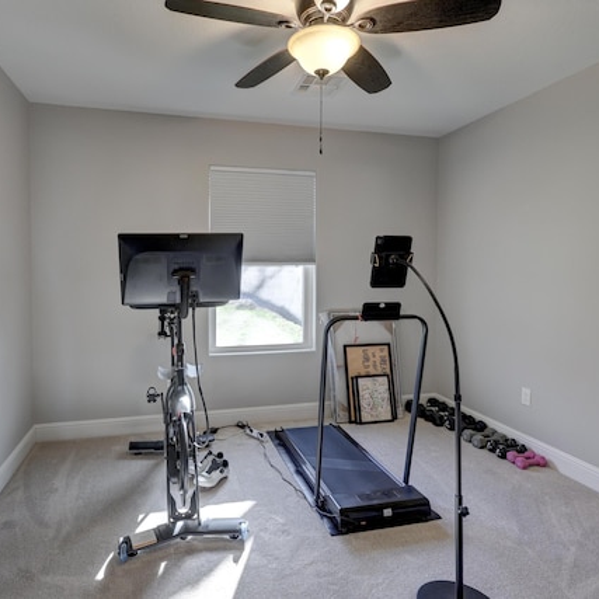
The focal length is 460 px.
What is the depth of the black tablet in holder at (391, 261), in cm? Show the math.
Endpoints: (391, 234), (391, 288)
Actual size ≈ 25.5 cm
Size in the image = 288 − 234 = 54 px
Depth = focal length × actual size / size in the image = 460 × 25.5 / 54 = 217.2 cm
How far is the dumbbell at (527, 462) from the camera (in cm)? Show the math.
Endpoints: (511, 462), (547, 459)
Actual size ≈ 24.7 cm
Size in the image = √((547 − 511)² + (462 − 459)²) = 36 px
Depth = focal length × actual size / size in the image = 460 × 24.7 / 36 = 315.6 cm
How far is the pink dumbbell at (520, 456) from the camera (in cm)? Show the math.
Endpoints: (505, 457), (537, 457)
Actual size ≈ 22.7 cm
Size in the image = 537 − 505 = 32 px
Depth = focal length × actual size / size in the image = 460 × 22.7 / 32 = 326.3 cm
